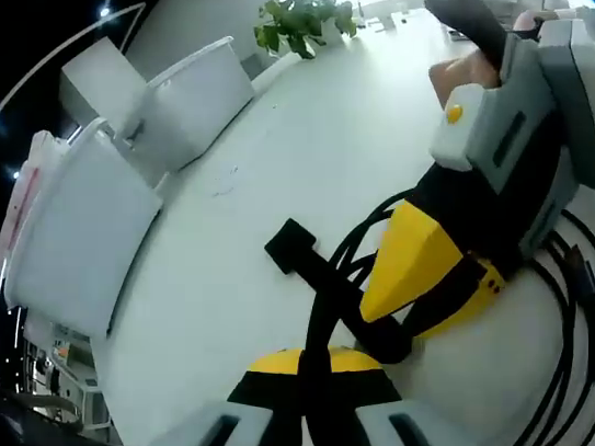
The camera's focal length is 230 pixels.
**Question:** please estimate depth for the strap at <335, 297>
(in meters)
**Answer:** approximately 0.115 m

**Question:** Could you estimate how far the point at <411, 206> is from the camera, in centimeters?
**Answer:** approximately 7.3 cm

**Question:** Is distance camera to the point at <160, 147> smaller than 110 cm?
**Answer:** yes

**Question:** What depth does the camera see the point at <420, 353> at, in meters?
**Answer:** approximately 0.090 m

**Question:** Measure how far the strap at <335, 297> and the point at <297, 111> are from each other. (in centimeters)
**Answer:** approximately 34.5 cm

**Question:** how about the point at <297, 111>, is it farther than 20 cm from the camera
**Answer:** yes

